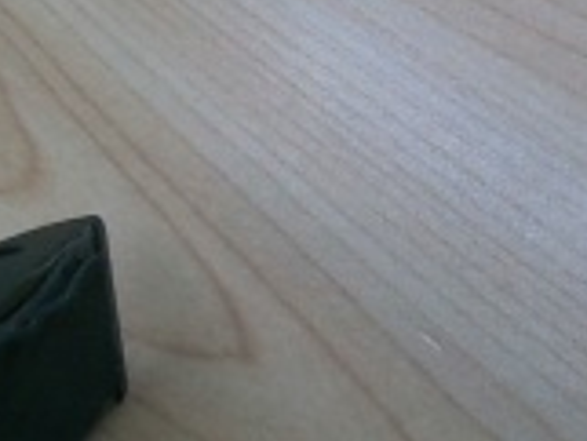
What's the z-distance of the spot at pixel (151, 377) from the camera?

Roughly 10.4 centimeters

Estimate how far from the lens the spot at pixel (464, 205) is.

Roughly 10.6 centimeters

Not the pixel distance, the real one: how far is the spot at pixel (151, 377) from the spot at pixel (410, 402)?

Roughly 3.2 centimeters

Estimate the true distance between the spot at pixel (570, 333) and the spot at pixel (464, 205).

Roughly 2.2 centimeters

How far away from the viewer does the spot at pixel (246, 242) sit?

Roughly 10.9 centimeters

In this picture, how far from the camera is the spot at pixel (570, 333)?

Roughly 9.7 centimeters

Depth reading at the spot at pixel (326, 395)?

Roughly 9.9 centimeters

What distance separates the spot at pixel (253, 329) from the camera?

Roughly 10.4 centimeters

